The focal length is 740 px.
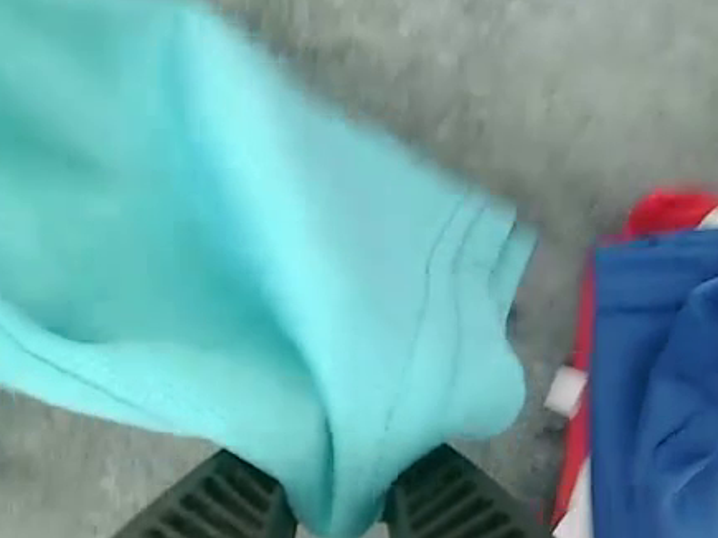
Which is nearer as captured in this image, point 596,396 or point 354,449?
point 354,449

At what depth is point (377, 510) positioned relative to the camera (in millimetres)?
120

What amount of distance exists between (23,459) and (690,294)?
0.231 m

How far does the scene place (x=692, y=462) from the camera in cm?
19.2

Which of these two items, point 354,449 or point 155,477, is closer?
point 354,449

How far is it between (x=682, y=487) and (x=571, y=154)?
0.450 feet

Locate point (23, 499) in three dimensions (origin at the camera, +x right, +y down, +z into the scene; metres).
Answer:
(-0.119, 0.082, 0.271)

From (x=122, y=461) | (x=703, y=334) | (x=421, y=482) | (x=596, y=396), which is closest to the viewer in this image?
(x=421, y=482)

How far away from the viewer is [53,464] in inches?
10.70

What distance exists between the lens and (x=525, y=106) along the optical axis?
283 millimetres

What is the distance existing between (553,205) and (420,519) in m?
0.199

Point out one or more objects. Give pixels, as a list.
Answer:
- teal shirt (187, 269)

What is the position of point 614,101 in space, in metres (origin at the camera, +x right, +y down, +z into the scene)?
(0.098, -0.064, 0.285)

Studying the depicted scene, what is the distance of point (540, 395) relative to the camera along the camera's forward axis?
282 mm

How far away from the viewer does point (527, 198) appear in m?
0.283

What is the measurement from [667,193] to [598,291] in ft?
0.209

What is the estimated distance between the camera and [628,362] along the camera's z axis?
0.206 meters

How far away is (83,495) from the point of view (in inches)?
10.71
